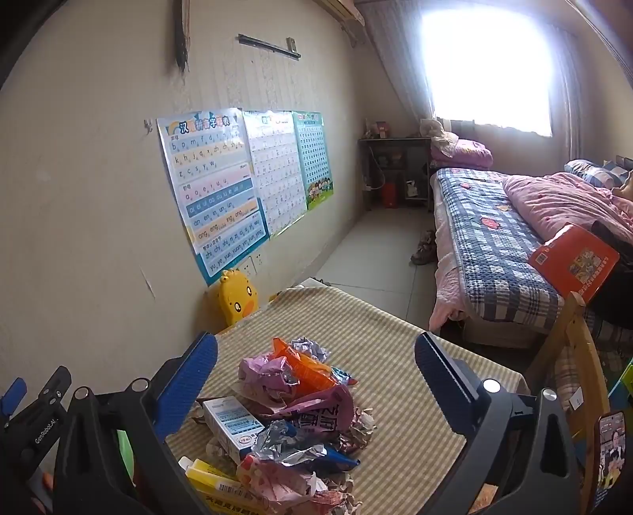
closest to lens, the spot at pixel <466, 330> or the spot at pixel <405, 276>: the spot at pixel <466, 330>
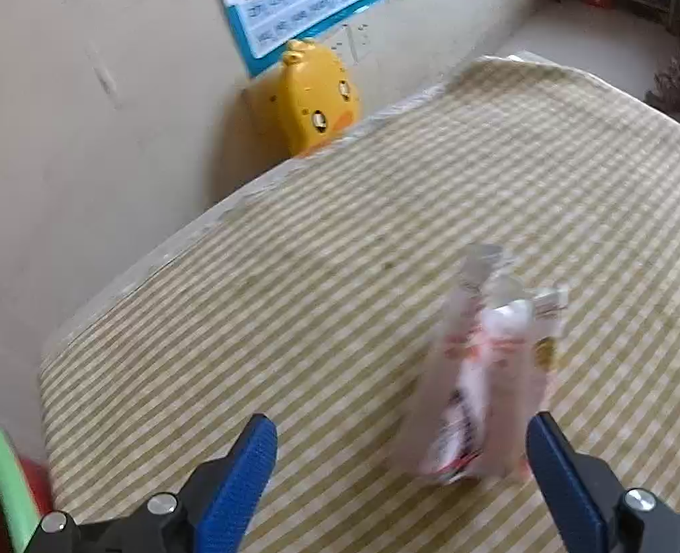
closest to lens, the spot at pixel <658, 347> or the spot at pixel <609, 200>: the spot at pixel <658, 347>
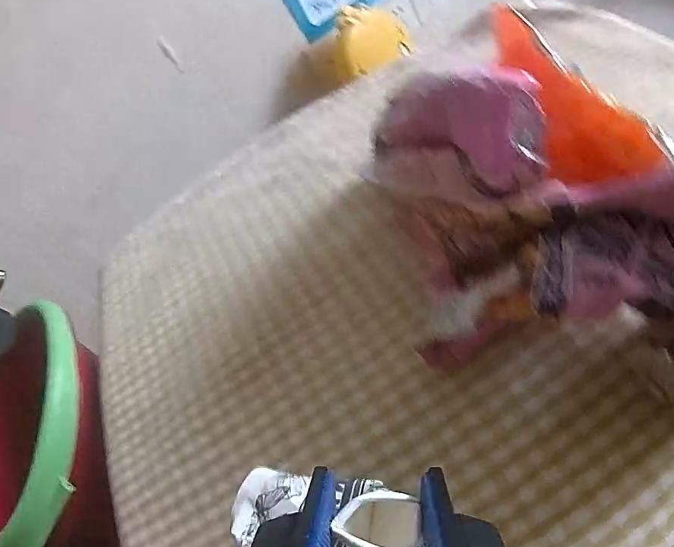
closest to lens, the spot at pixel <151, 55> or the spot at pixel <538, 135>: the spot at pixel <538, 135>
